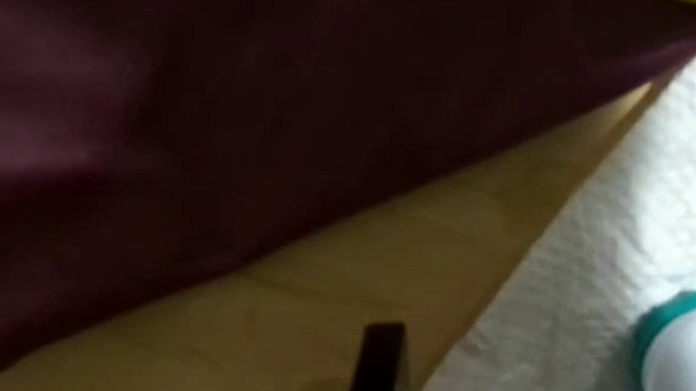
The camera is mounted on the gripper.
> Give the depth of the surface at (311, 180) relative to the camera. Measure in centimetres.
16.3 centimetres
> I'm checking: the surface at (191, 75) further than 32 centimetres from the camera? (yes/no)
no
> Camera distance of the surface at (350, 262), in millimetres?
168 millimetres
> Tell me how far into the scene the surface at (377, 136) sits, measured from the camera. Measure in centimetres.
15.9 centimetres
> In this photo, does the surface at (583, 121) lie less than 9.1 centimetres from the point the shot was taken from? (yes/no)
no
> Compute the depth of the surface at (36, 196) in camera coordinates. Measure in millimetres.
167 millimetres
